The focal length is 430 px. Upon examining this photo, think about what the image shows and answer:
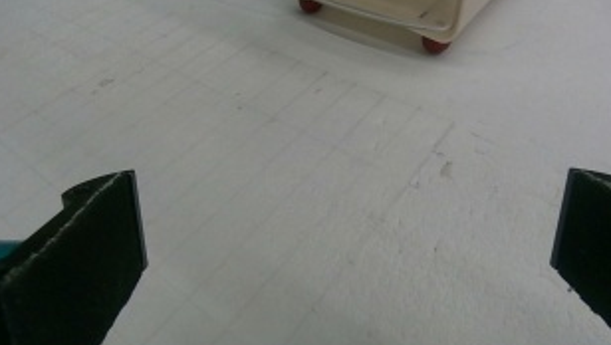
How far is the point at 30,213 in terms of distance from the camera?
0.18 metres

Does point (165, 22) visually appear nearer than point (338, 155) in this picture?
No

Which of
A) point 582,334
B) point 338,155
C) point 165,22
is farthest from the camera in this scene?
point 165,22

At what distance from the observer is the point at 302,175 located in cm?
19.3

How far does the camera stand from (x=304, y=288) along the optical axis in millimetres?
155

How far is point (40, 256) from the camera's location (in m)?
0.06

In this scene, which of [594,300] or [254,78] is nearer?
[594,300]

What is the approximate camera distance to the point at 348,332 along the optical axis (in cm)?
14.4

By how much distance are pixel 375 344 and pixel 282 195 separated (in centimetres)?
7.2

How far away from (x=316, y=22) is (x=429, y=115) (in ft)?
0.37

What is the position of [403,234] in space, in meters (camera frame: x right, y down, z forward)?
(0.038, 0.024, 0.168)

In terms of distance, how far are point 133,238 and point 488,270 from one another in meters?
0.12

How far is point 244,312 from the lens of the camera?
150 mm

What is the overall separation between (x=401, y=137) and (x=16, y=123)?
20.3 cm

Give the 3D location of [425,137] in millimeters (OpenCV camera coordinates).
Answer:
(57, -16, 205)

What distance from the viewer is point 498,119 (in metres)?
0.21

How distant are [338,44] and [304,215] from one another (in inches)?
5.16

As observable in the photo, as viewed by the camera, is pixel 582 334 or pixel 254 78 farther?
pixel 254 78

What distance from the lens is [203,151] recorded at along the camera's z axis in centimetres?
20.6

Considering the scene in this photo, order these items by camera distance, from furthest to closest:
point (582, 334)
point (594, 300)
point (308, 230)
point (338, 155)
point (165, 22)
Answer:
1. point (165, 22)
2. point (338, 155)
3. point (308, 230)
4. point (582, 334)
5. point (594, 300)

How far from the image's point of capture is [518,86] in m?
0.23

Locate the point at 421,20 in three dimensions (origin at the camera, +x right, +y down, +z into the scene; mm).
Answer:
(63, -82, 232)

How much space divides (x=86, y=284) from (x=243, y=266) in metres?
0.09
